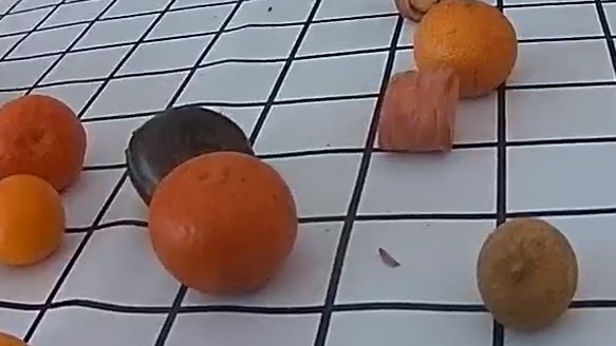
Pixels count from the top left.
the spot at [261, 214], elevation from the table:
2.7 cm
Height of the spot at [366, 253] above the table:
0.0 cm
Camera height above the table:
15.3 cm
